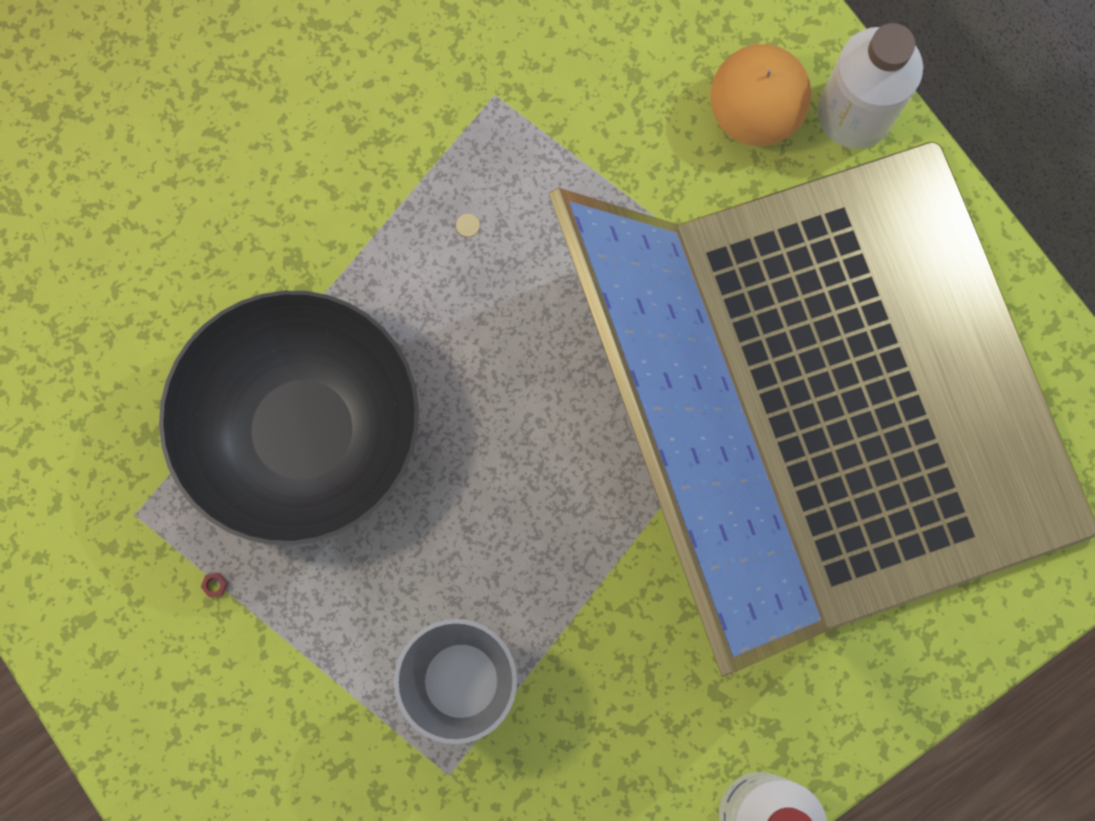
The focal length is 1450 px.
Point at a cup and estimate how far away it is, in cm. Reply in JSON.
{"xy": [455, 681], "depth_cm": 103.5}
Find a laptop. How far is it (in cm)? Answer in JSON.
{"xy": [826, 399], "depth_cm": 106.5}
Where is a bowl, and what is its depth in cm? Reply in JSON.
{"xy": [288, 417], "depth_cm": 107.0}
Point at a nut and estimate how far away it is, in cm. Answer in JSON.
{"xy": [206, 585], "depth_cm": 104.5}
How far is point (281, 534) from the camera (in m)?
1.015
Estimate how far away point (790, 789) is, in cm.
93.1
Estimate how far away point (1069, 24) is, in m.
1.166
